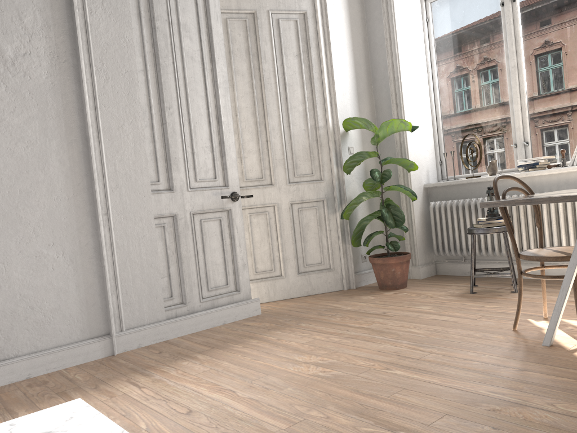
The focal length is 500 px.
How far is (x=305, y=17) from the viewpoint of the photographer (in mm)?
4729

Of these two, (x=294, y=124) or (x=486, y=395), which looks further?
(x=294, y=124)

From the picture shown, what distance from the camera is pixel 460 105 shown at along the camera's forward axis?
503cm

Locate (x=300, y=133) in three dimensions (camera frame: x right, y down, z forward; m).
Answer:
(0.11, -0.82, 4.72)

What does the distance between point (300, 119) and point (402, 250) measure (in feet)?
5.56

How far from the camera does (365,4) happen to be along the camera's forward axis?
204 inches

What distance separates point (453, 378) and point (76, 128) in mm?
2703

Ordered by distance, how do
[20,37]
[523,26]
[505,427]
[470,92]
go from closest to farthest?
[505,427], [20,37], [523,26], [470,92]

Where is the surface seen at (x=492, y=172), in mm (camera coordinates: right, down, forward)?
(1886, -448, 4613)

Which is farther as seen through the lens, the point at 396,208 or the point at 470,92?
the point at 470,92

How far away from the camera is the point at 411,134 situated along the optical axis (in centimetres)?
501

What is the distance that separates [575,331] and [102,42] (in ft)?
11.4

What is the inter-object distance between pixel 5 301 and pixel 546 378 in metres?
2.92

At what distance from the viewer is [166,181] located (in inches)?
146

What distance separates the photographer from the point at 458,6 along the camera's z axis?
16.2 ft

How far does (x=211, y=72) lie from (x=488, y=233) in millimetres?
2564

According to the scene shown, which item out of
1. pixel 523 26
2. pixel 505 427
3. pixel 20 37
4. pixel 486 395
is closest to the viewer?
pixel 505 427

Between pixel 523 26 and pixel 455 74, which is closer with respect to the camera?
pixel 523 26

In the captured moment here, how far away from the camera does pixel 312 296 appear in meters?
4.66

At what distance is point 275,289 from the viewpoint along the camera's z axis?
15.2 feet

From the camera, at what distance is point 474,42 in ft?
15.9

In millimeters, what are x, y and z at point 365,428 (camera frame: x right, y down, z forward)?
(292, 787, 1897)

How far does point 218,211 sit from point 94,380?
5.28 feet
